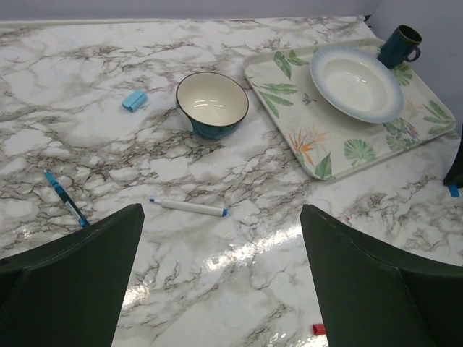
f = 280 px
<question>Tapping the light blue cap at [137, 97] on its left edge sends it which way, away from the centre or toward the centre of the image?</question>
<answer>toward the centre</answer>
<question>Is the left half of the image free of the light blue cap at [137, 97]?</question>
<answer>no</answer>
